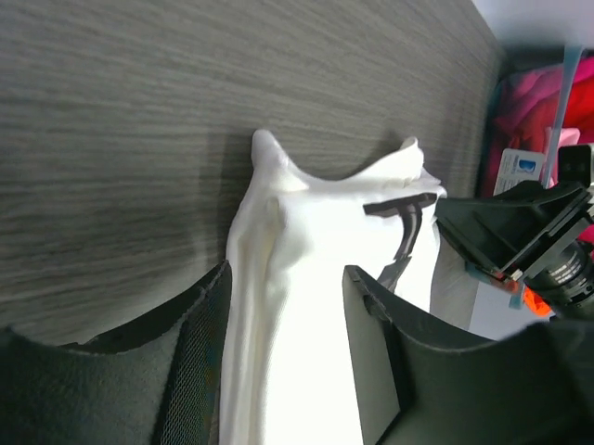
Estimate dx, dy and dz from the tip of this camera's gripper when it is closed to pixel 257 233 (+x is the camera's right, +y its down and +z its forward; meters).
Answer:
(-0.015, -0.014, 0.014)

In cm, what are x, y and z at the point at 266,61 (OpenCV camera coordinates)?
(-1.4, -7.4, 16.5)

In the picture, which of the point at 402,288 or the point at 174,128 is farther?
the point at 402,288

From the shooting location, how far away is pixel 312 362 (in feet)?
0.67

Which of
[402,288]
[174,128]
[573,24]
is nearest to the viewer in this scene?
[174,128]

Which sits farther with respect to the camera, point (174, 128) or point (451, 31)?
point (451, 31)

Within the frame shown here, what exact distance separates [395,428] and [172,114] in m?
0.12

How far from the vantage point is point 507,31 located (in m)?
0.43

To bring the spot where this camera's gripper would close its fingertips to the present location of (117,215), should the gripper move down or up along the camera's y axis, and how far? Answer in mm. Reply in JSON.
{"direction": "up", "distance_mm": 21}

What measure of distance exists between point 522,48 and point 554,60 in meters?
0.06

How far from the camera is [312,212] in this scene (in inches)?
6.70

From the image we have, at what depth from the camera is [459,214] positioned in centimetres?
31.2

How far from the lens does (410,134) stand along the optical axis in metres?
0.31

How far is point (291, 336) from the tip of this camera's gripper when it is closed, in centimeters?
4.8

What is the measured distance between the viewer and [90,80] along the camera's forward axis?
11.1 cm

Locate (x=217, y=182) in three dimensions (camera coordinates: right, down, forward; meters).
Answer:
(-0.035, -0.018, 0.157)

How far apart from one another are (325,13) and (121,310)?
0.567 ft

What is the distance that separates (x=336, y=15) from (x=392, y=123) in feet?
0.32

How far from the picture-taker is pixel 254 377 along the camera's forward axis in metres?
0.18

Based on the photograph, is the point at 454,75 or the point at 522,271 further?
the point at 454,75

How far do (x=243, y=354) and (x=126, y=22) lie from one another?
0.14 meters

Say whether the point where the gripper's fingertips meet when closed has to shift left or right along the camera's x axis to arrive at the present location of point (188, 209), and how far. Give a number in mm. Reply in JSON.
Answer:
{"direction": "left", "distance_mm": 41}

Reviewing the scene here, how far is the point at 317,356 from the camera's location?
207 mm

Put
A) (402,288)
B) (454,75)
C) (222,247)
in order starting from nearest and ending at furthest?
1. (222,247)
2. (402,288)
3. (454,75)

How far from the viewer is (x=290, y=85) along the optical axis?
0.18m

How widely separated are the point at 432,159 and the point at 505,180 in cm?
18.9

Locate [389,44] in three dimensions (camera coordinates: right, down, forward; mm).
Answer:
(63, -123, 248)
